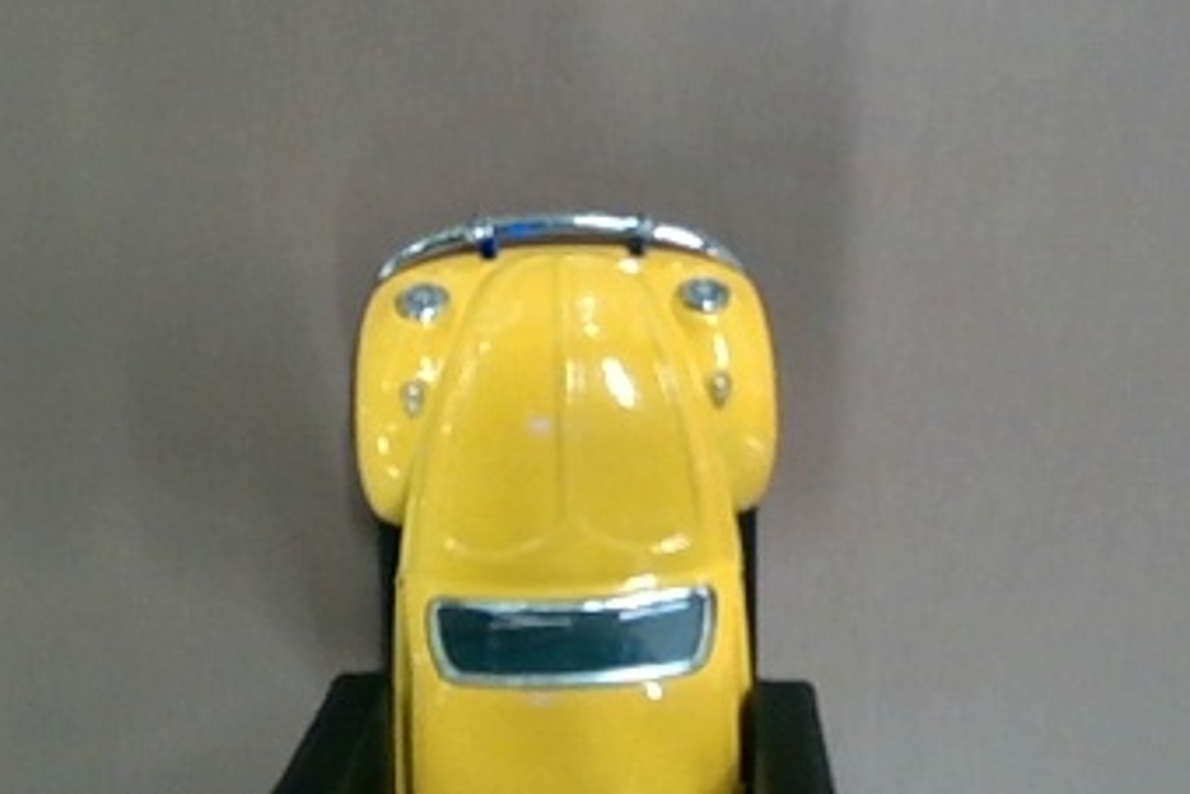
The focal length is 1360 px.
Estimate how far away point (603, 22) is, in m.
0.16
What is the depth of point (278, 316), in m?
0.16
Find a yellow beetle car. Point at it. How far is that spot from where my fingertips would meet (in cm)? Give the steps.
Where the fingertips would meet: pixel (581, 757), depth ≈ 16.4 cm
Yellow beetle car: pixel (565, 680), depth ≈ 13.0 cm
Ahead = object depth − fingertip depth = 13.0 − 16.4 = -3.4 cm
Right of the fingertips ≈ 0.1 cm
Down from the fingertips ≈ -2.0 cm
Distance = √(ahead² + right² + down²) = √((-3.4)² + 0.1² + (-2.0)²) = 3.9 cm
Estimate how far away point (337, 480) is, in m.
0.16
